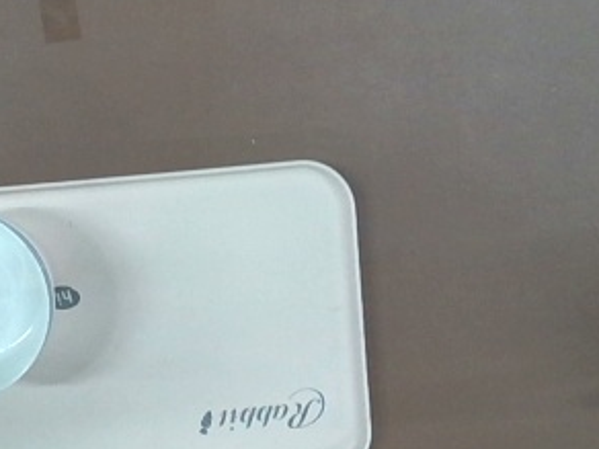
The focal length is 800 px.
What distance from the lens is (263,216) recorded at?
1.743ft

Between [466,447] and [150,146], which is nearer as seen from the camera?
[150,146]

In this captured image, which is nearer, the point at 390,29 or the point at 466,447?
the point at 390,29

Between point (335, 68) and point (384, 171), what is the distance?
75 mm

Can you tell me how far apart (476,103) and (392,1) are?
8.8 centimetres

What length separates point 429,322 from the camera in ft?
1.807

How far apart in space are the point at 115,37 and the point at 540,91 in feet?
0.927

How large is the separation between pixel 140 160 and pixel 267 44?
114 millimetres

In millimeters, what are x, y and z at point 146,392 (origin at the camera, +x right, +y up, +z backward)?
(-105, -115, -540)

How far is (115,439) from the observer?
54.2 centimetres

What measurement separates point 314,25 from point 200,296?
0.640 ft

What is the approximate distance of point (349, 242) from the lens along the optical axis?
536 mm

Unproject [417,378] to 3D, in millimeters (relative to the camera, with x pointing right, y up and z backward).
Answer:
(80, -106, -555)

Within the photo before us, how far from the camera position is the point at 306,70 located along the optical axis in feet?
1.717

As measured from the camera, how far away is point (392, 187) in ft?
1.763

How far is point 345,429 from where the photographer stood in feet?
1.812

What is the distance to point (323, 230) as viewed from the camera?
53.5 cm

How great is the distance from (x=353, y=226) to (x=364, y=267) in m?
0.030

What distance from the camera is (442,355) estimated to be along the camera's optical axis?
1.818 ft

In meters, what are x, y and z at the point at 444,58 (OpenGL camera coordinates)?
(0.094, 0.110, -0.529)
